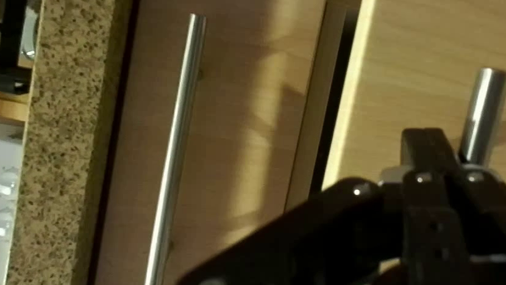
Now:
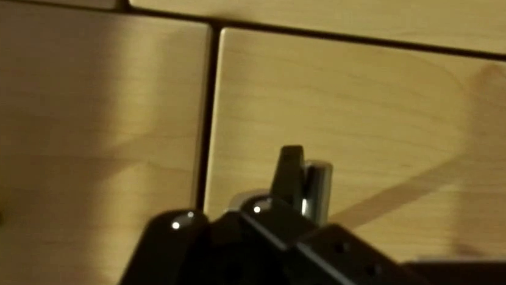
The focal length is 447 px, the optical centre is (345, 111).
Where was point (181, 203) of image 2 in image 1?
[304, 77]
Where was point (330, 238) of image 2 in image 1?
on the gripper
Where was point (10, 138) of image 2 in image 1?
[213, 28]
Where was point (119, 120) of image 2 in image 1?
[273, 26]
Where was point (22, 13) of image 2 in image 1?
out of view
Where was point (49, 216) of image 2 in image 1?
[229, 76]
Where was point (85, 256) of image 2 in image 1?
[246, 102]
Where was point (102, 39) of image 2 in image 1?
out of view
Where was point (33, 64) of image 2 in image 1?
out of view
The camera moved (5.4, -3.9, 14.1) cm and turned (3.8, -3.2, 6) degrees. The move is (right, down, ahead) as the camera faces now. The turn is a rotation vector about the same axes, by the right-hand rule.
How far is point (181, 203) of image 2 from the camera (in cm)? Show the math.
In image 1: (304, 77)
Lens distortion: small
Corrected for the turn = (304, 77) rotated by (-3.8, 3.2, -6) degrees = (327, 110)
Parallax in x = 327 - 181 = 146 px
Pixels from centre = 327 - 345 = -18 px
Depth = (focal length * move right - pixels from centre * move ahead) / parallax = (447 * 5.4 - (-18) * 14.1) / 146 = (2413.8 - (-253.8)) / 146 = 2667.6 / 146 = 18.3 cm
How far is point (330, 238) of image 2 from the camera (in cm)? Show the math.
In image 1: it moves with the camera, so can't triangulate
Estimated depth: about 9.4 cm
